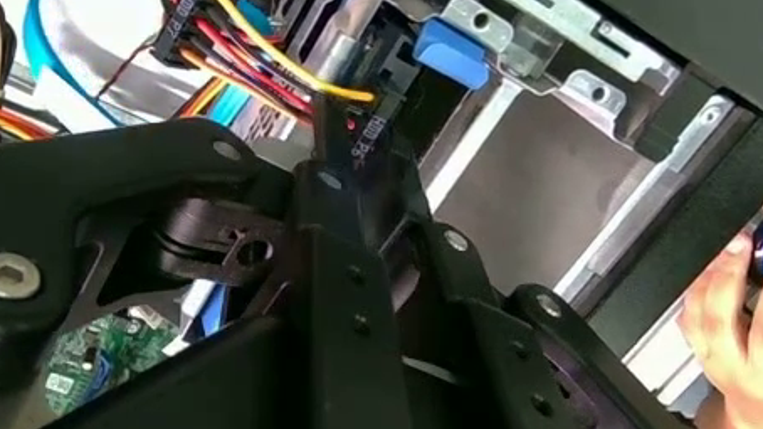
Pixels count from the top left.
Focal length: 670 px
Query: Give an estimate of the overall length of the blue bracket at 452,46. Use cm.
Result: Maybe 1.8 cm.
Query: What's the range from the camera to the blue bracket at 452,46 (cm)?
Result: Maybe 14.3 cm.
